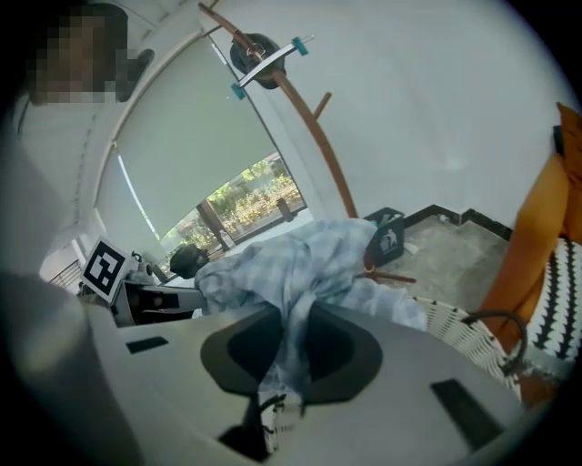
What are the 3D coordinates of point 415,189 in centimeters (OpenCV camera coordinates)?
(82.8, -30.3, 75.0)

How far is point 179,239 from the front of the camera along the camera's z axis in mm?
1380

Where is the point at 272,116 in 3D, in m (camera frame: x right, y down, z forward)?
(-0.133, -0.676, 0.652)

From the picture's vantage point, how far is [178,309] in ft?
0.425

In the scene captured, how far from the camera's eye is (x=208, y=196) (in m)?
1.038

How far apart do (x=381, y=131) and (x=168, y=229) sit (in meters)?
2.049

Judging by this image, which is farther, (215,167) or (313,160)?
(215,167)

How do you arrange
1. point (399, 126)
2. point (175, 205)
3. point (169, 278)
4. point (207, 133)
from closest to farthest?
point (399, 126), point (207, 133), point (175, 205), point (169, 278)

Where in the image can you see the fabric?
(282, 265)

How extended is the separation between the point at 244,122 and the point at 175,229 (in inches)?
54.76

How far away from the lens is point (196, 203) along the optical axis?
1.064m

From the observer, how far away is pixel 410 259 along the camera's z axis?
0.661 m

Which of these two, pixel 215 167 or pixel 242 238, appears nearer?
pixel 215 167

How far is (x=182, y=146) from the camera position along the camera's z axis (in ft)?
2.806

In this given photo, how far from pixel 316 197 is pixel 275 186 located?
471mm

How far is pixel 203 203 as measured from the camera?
113.6cm

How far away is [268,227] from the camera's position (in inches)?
48.11

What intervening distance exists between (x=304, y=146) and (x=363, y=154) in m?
0.356
